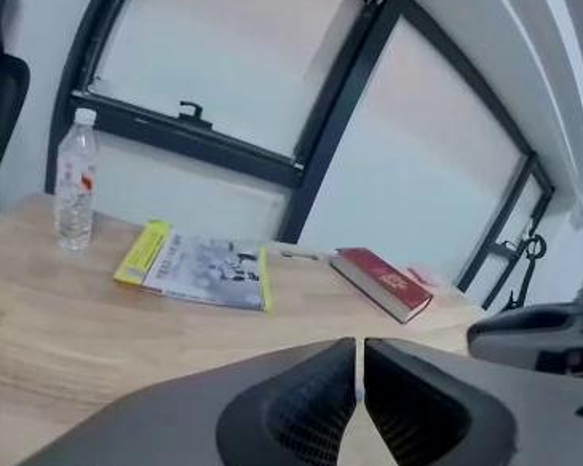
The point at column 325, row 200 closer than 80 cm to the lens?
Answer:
nope
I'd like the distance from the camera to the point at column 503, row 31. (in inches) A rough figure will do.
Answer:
22
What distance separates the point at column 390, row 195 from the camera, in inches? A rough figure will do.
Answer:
46
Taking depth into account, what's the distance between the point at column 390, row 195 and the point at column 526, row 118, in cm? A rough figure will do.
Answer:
116
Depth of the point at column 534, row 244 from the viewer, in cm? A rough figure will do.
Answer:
120
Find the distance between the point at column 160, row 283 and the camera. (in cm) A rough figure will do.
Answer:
39
